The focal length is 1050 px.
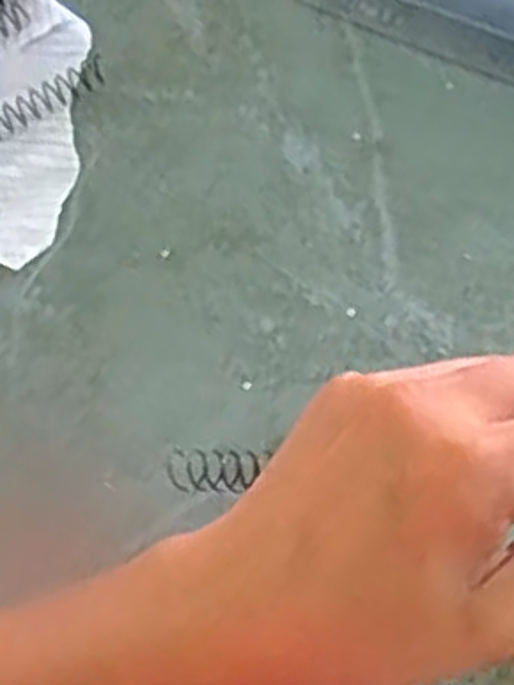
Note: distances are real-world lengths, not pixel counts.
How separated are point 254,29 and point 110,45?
66mm

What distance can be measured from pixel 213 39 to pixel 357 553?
13.10 inches

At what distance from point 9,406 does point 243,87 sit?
0.583 feet

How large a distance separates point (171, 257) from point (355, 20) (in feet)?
0.483

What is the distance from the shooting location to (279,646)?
0.761 ft

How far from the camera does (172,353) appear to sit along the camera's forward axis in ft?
1.385

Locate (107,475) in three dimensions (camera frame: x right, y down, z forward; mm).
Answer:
(-57, 51, 404)

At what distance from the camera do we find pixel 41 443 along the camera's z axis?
16.18 inches

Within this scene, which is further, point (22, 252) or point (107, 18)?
point (107, 18)

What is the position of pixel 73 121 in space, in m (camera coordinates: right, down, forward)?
(-0.079, -0.096, 0.477)

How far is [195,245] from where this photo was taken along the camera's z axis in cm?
44.4

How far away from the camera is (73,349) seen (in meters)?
0.427

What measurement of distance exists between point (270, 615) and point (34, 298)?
24.0 centimetres

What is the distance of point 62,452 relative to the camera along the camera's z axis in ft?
1.344

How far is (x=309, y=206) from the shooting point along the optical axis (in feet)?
1.474

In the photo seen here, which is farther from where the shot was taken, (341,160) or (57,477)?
(341,160)

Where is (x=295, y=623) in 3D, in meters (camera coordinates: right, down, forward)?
(0.008, 0.062, 0.229)

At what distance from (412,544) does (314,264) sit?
0.759ft

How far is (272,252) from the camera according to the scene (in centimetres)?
44.0

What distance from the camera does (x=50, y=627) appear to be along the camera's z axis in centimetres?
25.2
